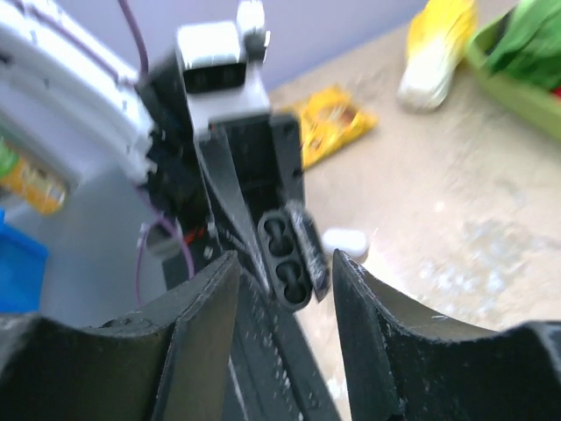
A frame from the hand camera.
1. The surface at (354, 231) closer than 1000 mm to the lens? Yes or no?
Yes.
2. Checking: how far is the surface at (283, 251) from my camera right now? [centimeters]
22.7 cm.
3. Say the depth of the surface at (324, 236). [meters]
0.492 m.
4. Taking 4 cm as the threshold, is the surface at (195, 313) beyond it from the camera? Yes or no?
Yes.
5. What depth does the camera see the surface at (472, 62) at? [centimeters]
54.8 cm.
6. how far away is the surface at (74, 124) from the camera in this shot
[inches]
16.3 in.
